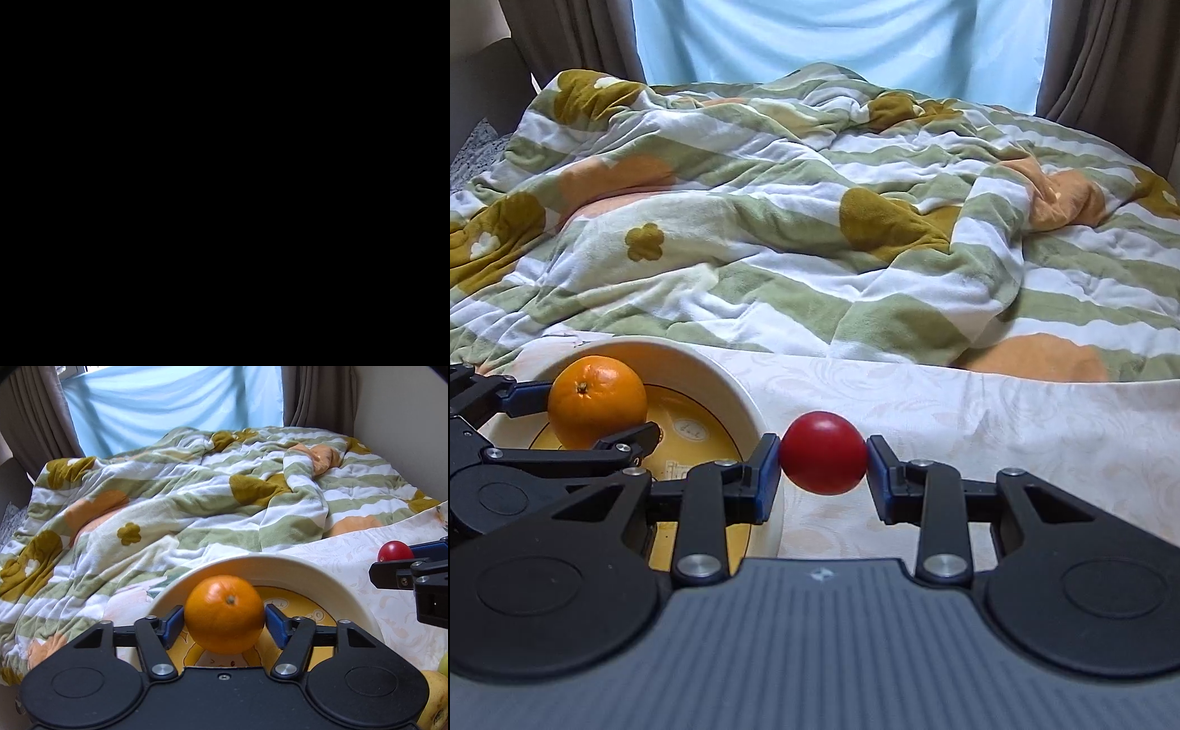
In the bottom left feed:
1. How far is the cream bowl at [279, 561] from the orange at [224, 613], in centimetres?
Close to 7.4 cm.
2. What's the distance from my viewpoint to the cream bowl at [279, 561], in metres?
It's roughly 0.170 m from the lens.
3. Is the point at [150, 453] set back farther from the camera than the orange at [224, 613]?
Yes
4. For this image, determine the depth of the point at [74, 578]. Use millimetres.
464 mm or so.
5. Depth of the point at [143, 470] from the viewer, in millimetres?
It's 612 mm away.
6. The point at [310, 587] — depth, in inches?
Approximately 6.5 in.
